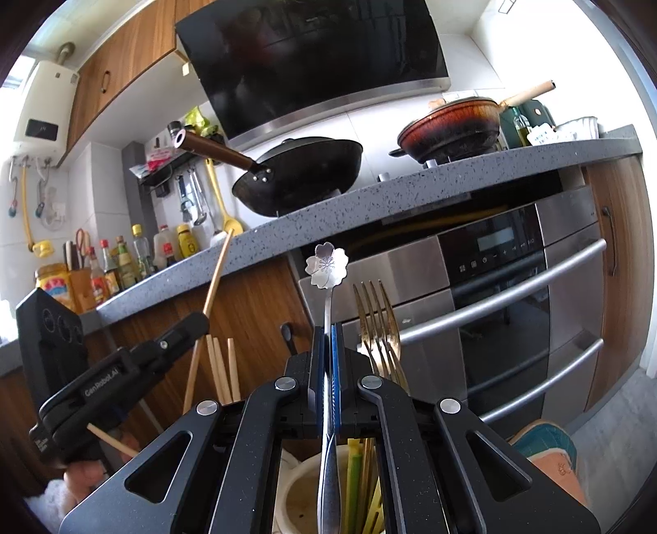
the spot at (532, 305) vs the spot at (531, 281), which is further away
Tell me briefly.
Probably the spot at (532, 305).
please estimate depth for the spot at (423, 278)
Tell me briefly.
About 33 centimetres.
Looking at this photo, what's the depth of the spot at (354, 178)? Tell me briefly.
Estimated at 62 centimetres.
